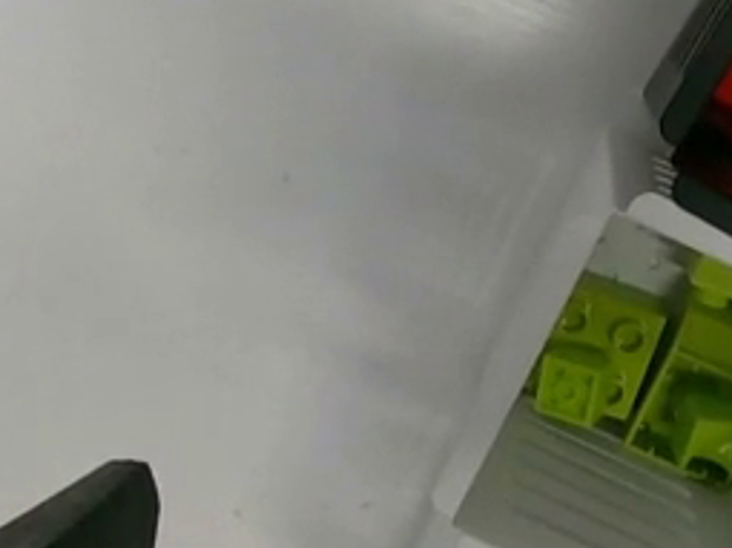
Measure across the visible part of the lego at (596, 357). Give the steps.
True size ~ 4.0 cm
Endpoints: (569, 422), (627, 288)
Size in the image = sqrt((627 - 569)**2 + (422 - 288)**2) = 146 px
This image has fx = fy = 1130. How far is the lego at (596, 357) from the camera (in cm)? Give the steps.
Distance = focal length * true size / size in the image = 1130 * 4.0 / 146 = 31.0 cm
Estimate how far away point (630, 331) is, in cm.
30.3
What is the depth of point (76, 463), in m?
0.35
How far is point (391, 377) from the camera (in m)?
0.33
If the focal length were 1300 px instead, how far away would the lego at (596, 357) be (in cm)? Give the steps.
Distance = focal length * true size / size in the image = 1300 * 4.0 / 146 = 35.6 cm
